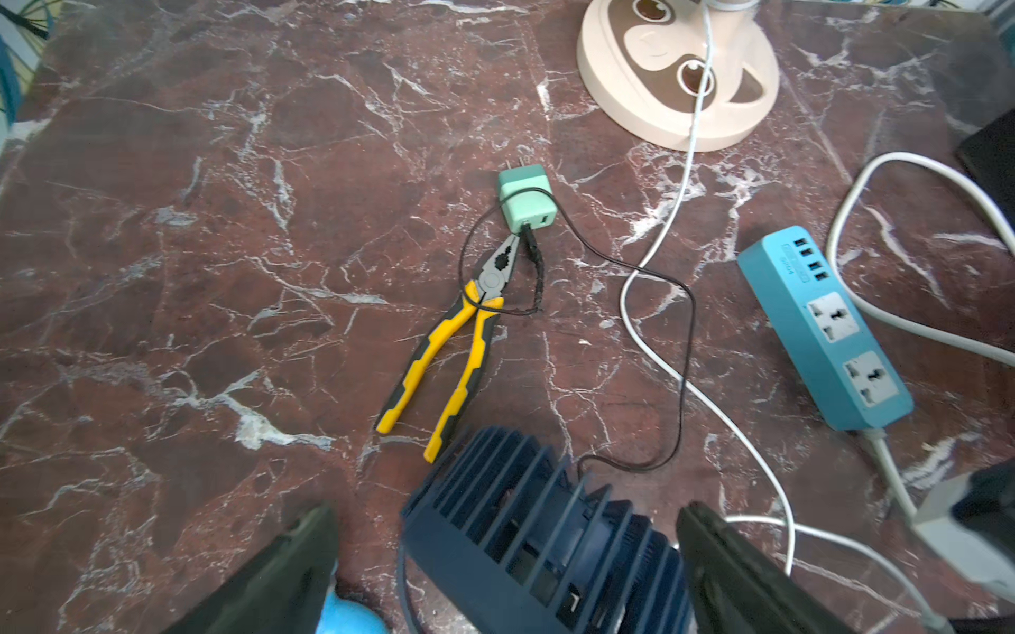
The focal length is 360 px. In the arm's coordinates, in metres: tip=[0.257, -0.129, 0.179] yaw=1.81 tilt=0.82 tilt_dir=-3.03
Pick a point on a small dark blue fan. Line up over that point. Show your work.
Small dark blue fan: at (538, 537)
Spot straight below the gripper: (489, 493)
Gap right in the image ≈ 0.018 m
Gap up in the image ≈ -0.014 m
Image right, in the arm's axes = (cos(yaw), sin(yaw)) = (cos(1.81), sin(1.81)) = (-0.237, 0.972)
Image up, in the arm's axes = (-sin(yaw), cos(yaw)) = (-0.972, -0.237)
Move = gap right × image right + gap up × image up = 0.018 × (-0.237, 0.972) + (-0.014) × (-0.972, -0.237) = (0.009, 0.021) m
Target = tip + move = (0.257, -0.129) + (0.009, 0.021) = (0.266, -0.108) m
Distance to move = √(0.009² + 0.021²) = 0.023 m
Lined up to begin with (within 0.02 m)? 0.023 ≥ 0.02, so no
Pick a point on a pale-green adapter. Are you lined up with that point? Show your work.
Pale-green adapter: at (525, 200)
Spot straight below the gripper: (489, 493)
Gap right in the image ≈ 0.033 m
Gap up in the image ≈ 0.200 m
Image right, in the arm's axes = (cos(yaw), sin(yaw)) = (cos(1.81), sin(1.81)) = (-0.237, 0.972)
Image up, in the arm's axes = (-sin(yaw), cos(yaw)) = (-0.972, -0.237)
Move = gap right × image right + gap up × image up = 0.033 × (-0.237, 0.972) + 0.200 × (-0.972, -0.237) = (-0.202, -0.015) m
Target = tip + move = (0.257, -0.129) + (-0.202, -0.015) = (0.055, -0.144) m
Distance to move = √((-0.202)² + (-0.015)²) = 0.203 m
Lined up (within 0.02 m)? 0.203 ≥ 0.02, so no
